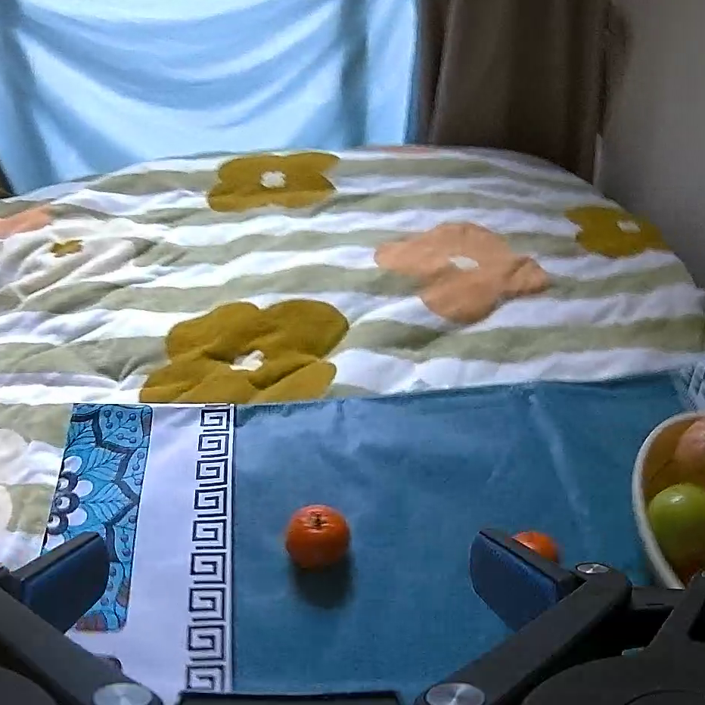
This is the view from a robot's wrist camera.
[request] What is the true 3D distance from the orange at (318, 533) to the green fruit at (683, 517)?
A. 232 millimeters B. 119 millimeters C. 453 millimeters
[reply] A. 232 millimeters
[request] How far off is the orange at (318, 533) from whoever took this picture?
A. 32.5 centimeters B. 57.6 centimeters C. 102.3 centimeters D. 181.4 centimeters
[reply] A. 32.5 centimeters
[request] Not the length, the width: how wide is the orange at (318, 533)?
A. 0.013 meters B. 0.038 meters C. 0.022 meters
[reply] B. 0.038 meters
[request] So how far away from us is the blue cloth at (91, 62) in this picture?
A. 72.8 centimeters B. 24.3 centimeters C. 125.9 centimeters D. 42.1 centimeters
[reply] C. 125.9 centimeters
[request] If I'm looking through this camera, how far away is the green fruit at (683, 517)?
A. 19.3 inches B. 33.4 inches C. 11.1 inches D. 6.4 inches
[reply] C. 11.1 inches
